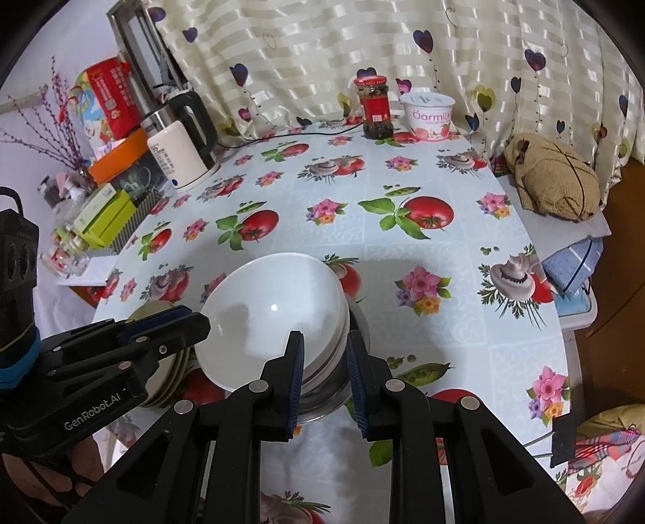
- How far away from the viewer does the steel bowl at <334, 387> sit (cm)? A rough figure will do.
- Somewhere near 16 cm.
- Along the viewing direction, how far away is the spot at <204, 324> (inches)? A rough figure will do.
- 6 in, roughly.
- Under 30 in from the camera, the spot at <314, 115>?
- Yes.
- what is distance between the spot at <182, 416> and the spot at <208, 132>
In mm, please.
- 584 mm or so.
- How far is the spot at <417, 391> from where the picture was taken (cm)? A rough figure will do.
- Maybe 7 cm.
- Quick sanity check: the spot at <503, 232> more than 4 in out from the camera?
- Yes.
